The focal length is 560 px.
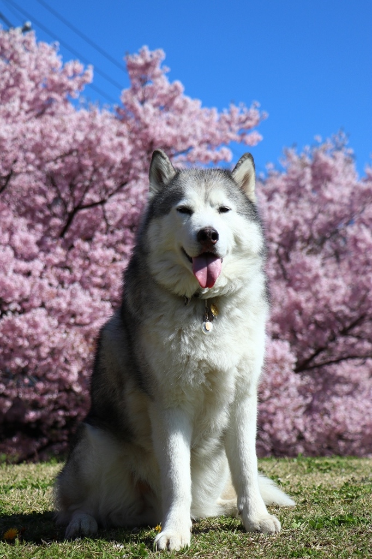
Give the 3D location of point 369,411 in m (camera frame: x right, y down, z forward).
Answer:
(3.31, 2.38, 10.07)

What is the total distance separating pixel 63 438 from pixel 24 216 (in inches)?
135

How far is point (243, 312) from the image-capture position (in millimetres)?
3189

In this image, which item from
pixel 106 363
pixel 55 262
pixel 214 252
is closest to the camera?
pixel 214 252

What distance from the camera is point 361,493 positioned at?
13.4 feet

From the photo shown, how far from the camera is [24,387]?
25.0ft

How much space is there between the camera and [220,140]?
10.2 m

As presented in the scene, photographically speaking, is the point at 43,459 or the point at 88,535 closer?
the point at 88,535

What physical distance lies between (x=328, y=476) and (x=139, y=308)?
3.13m

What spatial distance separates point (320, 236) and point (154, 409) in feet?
30.6

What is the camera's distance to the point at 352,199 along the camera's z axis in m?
11.9

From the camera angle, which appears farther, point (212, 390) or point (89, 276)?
point (89, 276)

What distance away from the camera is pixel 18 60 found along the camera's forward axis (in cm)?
879

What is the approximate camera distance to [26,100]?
8734 mm

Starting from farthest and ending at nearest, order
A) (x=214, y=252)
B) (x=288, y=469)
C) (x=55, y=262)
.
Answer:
(x=55, y=262) > (x=288, y=469) > (x=214, y=252)

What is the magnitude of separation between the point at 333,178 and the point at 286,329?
4.10 meters

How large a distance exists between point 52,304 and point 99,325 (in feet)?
2.27

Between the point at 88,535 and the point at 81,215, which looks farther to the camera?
the point at 81,215

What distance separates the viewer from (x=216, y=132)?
10.0 m

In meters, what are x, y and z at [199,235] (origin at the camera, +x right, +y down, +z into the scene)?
(0.07, -0.24, 3.00)

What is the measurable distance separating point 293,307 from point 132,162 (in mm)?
3861

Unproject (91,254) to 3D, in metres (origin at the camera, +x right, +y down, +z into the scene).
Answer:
(-1.36, -0.36, 7.99)

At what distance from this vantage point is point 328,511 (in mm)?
3434
